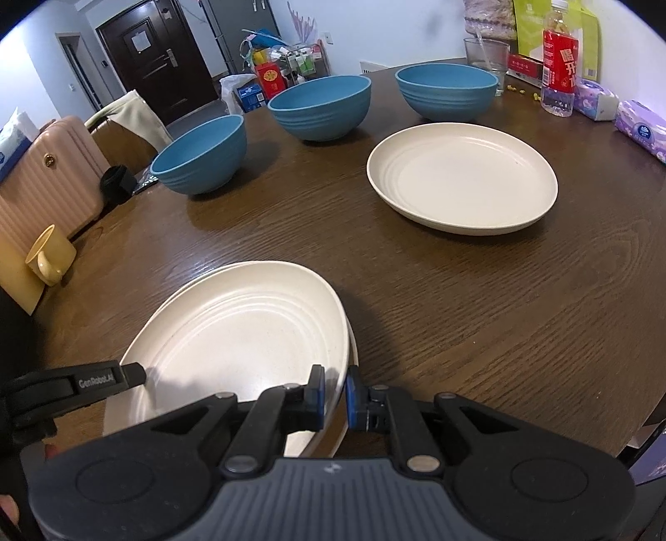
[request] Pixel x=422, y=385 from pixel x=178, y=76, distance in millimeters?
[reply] 5029
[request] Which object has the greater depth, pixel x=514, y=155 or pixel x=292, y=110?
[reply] pixel x=292, y=110
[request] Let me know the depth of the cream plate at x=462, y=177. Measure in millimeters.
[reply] 286
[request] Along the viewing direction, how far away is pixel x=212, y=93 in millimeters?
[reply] 3611
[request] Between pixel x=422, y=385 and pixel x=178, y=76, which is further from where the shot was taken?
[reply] pixel x=178, y=76
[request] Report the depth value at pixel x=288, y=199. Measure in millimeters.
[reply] 335
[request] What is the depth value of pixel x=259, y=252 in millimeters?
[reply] 294
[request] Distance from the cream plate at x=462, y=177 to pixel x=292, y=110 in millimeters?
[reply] 217
